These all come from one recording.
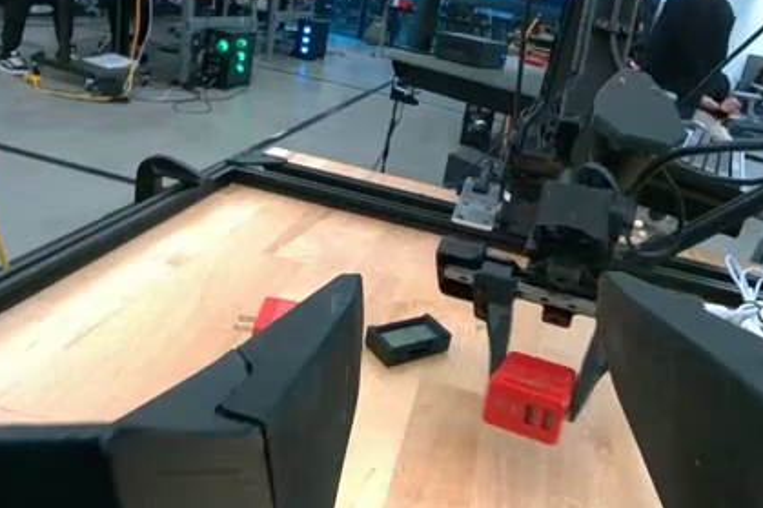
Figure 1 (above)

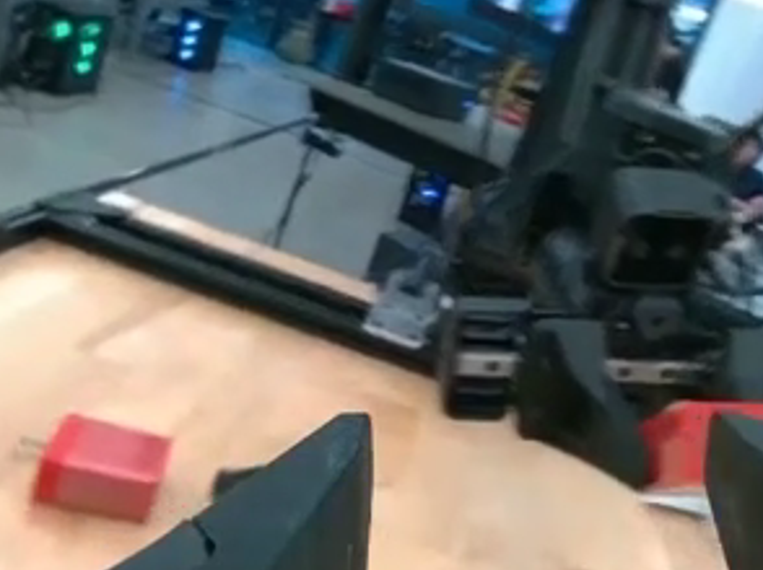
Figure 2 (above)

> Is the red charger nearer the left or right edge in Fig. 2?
left
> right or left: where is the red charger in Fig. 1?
right
